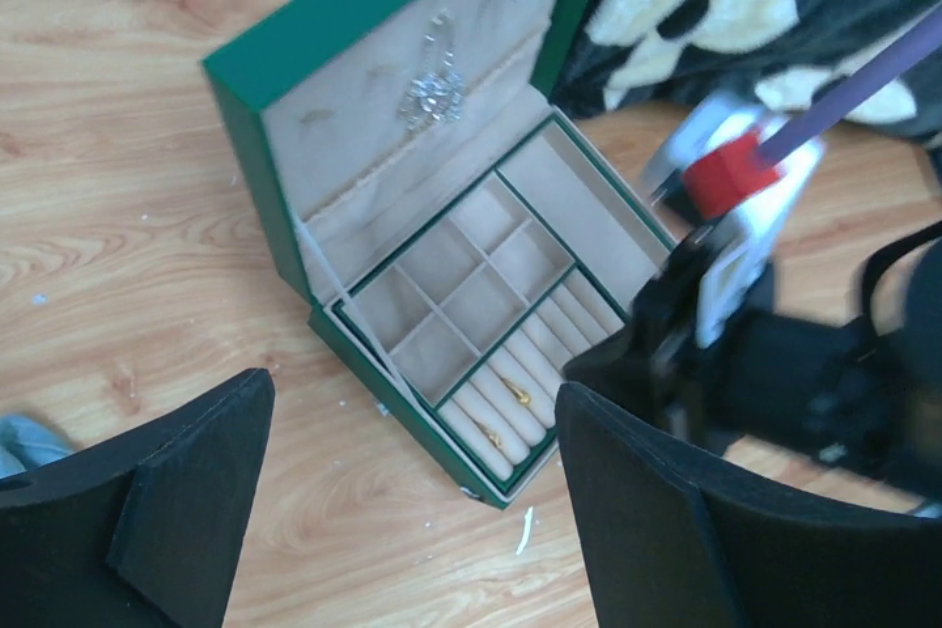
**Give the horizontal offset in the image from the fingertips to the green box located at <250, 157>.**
left: 66 mm

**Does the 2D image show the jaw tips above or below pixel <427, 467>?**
above

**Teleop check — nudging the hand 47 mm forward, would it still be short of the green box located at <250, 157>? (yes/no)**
yes

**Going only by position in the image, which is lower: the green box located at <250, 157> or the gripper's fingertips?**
the gripper's fingertips

